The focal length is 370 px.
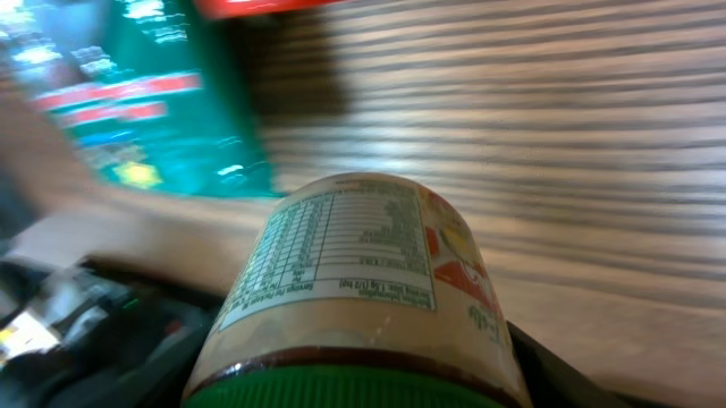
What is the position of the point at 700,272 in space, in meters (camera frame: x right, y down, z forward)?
(0.145, 0.030, 0.155)

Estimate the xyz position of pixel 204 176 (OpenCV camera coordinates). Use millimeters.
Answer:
(-74, -13, 174)

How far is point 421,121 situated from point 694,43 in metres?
0.09

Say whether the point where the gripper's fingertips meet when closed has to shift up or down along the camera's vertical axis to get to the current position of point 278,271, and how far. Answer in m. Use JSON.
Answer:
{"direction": "up", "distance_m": 0.021}

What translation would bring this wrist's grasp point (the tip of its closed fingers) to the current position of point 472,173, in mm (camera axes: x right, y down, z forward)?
(53, -48, 77)

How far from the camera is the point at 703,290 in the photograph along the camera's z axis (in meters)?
0.16

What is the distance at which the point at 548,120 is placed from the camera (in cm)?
14.4

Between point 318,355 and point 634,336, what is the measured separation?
0.21m

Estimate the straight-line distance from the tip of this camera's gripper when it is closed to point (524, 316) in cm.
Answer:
15.6

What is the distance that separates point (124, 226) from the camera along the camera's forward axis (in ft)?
1.21

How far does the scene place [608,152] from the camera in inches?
5.59

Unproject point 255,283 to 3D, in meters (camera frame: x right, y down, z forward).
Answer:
(-0.021, 0.016, 0.074)

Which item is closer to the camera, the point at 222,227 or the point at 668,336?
the point at 668,336

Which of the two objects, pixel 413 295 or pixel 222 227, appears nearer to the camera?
pixel 413 295

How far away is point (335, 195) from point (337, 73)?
0.10 meters

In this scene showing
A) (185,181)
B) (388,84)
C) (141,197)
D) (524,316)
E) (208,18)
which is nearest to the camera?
(208,18)

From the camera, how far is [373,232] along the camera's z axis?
76mm

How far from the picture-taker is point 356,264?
6.9 cm

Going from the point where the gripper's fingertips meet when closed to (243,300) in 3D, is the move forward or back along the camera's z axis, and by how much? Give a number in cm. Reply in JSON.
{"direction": "back", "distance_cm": 2.3}

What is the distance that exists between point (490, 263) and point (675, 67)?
0.383ft

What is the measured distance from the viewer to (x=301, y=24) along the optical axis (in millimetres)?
162

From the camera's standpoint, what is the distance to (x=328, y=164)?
0.20 metres

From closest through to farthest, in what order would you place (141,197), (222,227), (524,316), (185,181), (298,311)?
(298,311) < (185,181) < (524,316) < (222,227) < (141,197)

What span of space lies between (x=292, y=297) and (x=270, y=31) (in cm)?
14.5

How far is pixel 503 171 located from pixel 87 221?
1.425 feet

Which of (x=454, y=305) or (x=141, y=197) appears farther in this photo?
(x=141, y=197)

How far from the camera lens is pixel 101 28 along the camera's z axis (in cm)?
14.0
